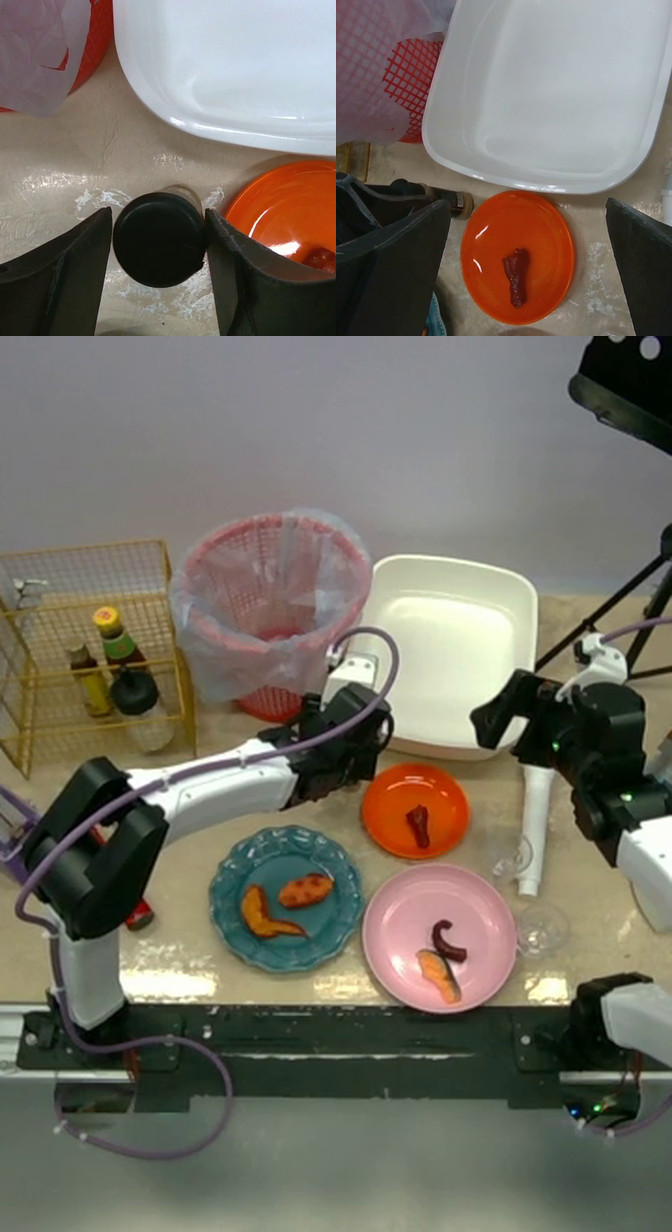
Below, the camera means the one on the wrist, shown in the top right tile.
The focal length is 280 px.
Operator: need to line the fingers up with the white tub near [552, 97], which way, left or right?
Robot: right
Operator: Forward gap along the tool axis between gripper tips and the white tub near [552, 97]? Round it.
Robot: Estimated 23 cm.
